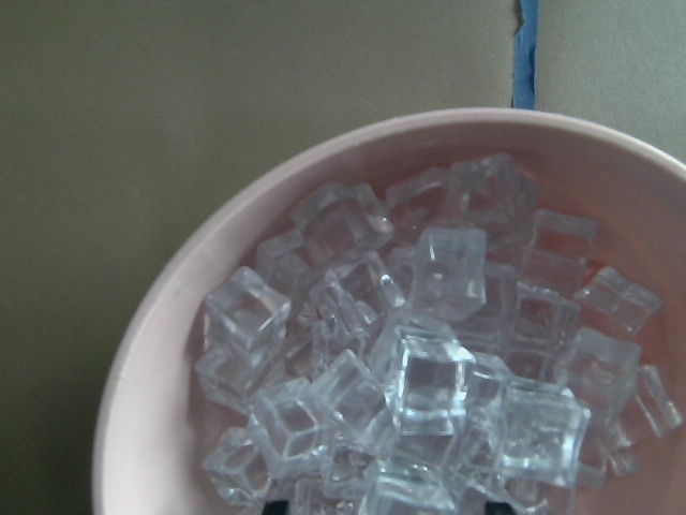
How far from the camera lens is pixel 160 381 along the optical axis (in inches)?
5.92

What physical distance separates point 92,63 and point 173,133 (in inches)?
1.70

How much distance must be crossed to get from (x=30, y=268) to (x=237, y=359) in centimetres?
11.6

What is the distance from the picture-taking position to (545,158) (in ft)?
0.471

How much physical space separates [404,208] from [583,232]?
64 mm

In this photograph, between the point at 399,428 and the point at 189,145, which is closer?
the point at 399,428

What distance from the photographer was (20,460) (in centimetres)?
22.5

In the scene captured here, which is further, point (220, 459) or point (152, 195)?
point (152, 195)

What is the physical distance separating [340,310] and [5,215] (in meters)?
0.156

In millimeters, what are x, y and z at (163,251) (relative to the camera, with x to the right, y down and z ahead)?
(-80, -2, 218)

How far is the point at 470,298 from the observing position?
15.5 centimetres

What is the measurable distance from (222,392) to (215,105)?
0.391 feet

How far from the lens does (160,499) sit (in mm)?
156

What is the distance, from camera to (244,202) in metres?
0.120

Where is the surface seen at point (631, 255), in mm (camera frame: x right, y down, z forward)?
(100, 0, 172)

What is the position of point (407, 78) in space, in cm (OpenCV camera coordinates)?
(2.8, -7.7, 21.5)

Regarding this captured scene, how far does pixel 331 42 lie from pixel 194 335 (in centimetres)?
13.4

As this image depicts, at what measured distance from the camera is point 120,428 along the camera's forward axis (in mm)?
130

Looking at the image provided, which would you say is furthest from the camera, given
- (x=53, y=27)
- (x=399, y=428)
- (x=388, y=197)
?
(x=53, y=27)

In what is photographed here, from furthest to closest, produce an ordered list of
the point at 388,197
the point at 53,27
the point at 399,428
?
the point at 53,27 → the point at 388,197 → the point at 399,428

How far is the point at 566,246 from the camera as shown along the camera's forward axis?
0.577 ft

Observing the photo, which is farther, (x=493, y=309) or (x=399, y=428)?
(x=493, y=309)

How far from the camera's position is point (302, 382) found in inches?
6.91
